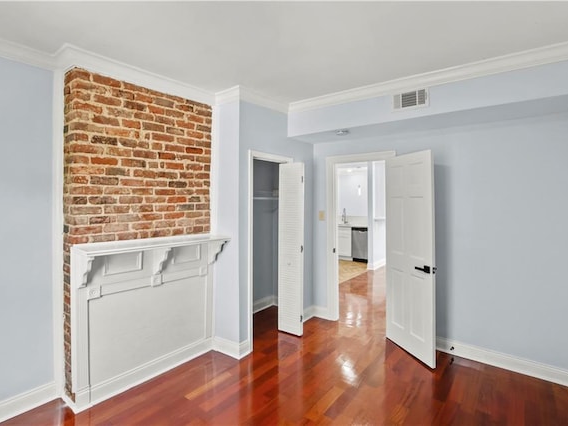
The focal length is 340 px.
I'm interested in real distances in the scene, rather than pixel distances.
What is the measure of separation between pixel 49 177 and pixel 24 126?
39 centimetres

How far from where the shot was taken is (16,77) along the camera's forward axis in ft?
7.60

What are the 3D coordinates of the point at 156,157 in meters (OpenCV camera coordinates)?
(-1.14, -0.49, 2.94)

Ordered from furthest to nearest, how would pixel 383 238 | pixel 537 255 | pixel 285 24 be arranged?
pixel 383 238 → pixel 537 255 → pixel 285 24

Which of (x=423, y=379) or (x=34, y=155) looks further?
(x=423, y=379)

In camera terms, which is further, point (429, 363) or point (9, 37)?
point (429, 363)

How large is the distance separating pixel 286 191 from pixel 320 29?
1976 mm

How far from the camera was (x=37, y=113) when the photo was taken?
242 cm

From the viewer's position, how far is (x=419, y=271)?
10.9 ft

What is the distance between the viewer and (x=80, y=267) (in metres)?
2.33

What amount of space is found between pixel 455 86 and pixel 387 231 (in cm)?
159

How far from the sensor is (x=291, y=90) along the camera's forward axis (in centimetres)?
335

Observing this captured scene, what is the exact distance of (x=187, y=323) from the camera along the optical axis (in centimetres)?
321

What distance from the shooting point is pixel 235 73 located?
2.89m

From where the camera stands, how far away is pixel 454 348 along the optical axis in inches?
137

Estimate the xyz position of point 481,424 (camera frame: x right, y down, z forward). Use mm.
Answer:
(1379, 1481, 2405)

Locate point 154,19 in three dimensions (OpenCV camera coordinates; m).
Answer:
(-0.79, -1.18, 2.02)

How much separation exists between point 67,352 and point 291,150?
9.64ft

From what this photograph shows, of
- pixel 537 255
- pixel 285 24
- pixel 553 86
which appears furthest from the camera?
pixel 537 255

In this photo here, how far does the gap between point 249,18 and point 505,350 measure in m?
3.57

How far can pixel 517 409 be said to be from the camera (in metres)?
2.59

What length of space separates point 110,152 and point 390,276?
3111 mm
